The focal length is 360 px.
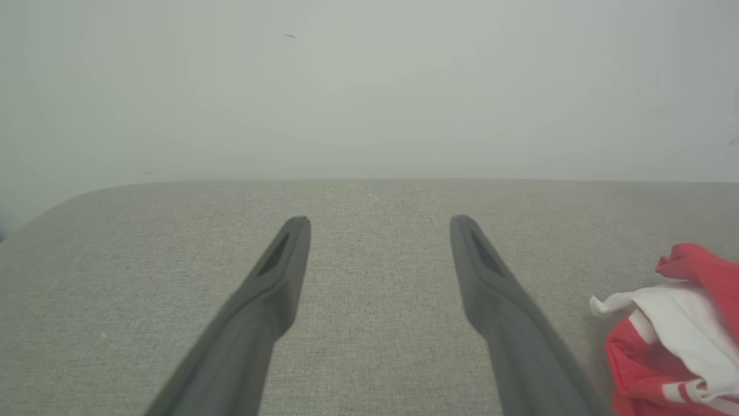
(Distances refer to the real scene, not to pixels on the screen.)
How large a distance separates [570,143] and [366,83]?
1.272 feet

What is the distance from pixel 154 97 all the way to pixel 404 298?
0.54m

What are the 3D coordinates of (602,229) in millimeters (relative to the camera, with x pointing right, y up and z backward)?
(245, -22, -357)

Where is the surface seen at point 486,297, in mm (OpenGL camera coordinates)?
(26, -20, -77)

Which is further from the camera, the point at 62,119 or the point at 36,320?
the point at 62,119

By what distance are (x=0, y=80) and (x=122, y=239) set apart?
18.28 inches

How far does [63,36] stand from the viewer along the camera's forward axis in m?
0.53

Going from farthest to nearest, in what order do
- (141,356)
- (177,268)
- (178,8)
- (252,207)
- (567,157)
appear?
(567,157) → (178,8) → (252,207) → (177,268) → (141,356)

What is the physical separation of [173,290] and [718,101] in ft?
2.93

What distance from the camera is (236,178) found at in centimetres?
64.9

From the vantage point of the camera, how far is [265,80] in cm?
56.6

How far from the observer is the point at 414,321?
25.8cm

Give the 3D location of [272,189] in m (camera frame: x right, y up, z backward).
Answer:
(-0.120, 0.023, -0.449)

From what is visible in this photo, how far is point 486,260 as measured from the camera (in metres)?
0.09

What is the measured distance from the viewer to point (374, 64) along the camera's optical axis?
1.825ft

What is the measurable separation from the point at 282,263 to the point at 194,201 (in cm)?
38.8

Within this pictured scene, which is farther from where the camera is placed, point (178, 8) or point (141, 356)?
point (178, 8)

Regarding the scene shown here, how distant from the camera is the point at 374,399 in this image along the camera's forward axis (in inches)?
8.36

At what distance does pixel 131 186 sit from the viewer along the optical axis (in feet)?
1.56

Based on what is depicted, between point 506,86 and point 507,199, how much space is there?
0.844 ft

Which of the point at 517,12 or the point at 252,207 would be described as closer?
the point at 252,207

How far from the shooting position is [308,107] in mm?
588

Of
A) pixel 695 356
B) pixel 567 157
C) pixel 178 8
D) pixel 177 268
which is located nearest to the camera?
pixel 695 356
